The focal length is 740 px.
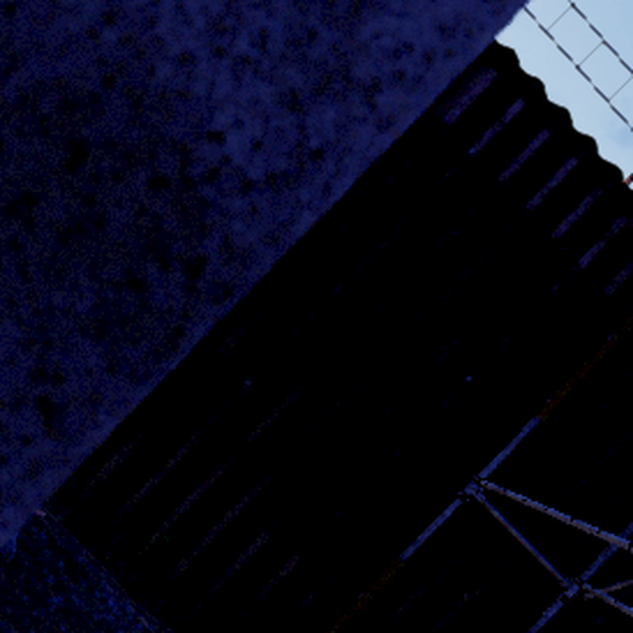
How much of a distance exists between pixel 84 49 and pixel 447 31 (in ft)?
0.69

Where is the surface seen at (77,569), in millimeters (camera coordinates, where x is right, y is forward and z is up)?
(-2900, 8330, -3062)

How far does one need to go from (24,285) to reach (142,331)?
0.07 metres

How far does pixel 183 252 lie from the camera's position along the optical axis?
425mm

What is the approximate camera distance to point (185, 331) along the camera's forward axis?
42 cm

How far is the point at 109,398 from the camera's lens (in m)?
0.41

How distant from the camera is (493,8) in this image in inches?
18.5

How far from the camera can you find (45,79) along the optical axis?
0.41m

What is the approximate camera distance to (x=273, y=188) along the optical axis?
0.44 m

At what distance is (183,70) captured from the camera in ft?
1.40

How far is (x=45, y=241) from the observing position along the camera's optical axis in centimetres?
41

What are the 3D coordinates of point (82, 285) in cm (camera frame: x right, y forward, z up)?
(-14, 41, 2)

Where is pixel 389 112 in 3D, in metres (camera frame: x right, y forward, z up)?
(0.04, 0.45, 0.12)

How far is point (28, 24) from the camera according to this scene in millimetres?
410
